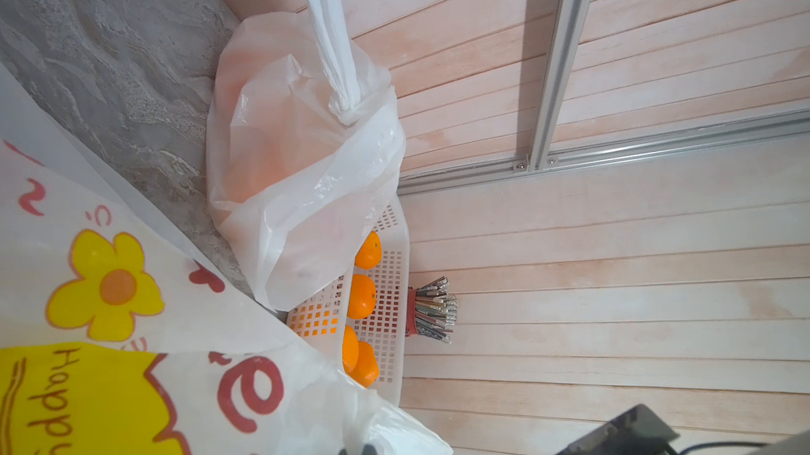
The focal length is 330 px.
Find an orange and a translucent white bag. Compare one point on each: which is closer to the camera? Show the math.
Orange: at (362, 305), depth ≈ 57.6 cm
Translucent white bag: at (306, 140), depth ≈ 28.5 cm
Compare the depths: 28.5 < 57.6
Closer: translucent white bag
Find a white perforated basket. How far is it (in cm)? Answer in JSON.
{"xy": [319, 319], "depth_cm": 39.6}
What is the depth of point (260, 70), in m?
0.30
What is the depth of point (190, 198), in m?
0.31
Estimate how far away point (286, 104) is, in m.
0.29
